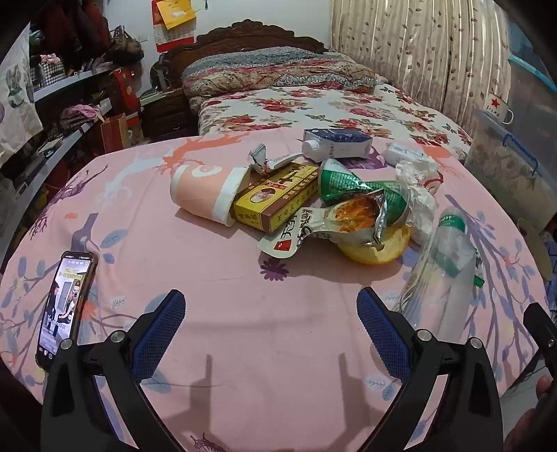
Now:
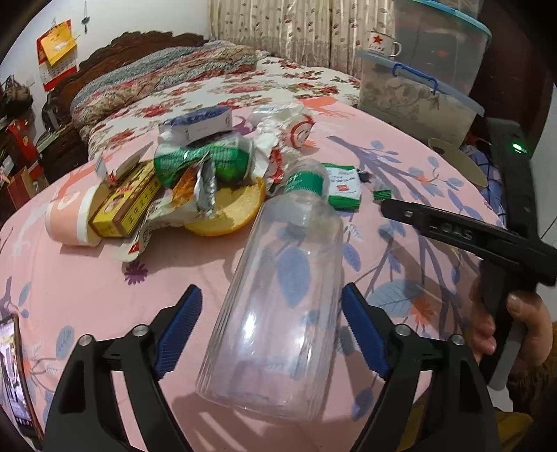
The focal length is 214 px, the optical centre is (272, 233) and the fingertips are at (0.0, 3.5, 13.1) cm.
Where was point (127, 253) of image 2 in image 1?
[273, 249]
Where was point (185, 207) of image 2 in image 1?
[360, 233]
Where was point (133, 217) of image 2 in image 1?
[282, 217]
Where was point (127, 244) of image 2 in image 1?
[269, 239]
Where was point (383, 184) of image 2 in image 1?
[480, 257]
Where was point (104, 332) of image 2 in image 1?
[227, 318]
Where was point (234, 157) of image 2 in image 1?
[397, 201]
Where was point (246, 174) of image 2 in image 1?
[400, 219]
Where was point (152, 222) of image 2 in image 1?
[316, 232]
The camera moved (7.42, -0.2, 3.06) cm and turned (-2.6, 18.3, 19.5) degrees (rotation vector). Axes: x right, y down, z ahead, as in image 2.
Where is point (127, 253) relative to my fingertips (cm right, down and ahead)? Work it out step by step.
Match in image 1: (273, 249)
Lens distortion: too large to triangulate
Depth ≈ 16.2 cm
Right of the camera ≈ -13.2 cm
Down from the camera ≈ 1.8 cm
From the fingertips = (right, down, depth) - fingertips = (-13.2, 1.8, 16.2) - (0.0, 3.5, 13.1) = (-13.2, -1.7, 3.1) cm
Between the fingers? no
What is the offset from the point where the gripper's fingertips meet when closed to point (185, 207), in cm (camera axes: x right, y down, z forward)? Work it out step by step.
Match in image 1: (360, 233)
Lens distortion: too large to triangulate
Depth ≈ 14.3 cm
Right of the camera ≈ -6.3 cm
Down from the camera ≈ -1.9 cm
From the fingertips = (right, down, depth) - fingertips = (-6.3, -1.9, 14.3) - (0.0, 3.5, 13.1) = (-6.3, -5.4, 1.2) cm
Between the fingers? no
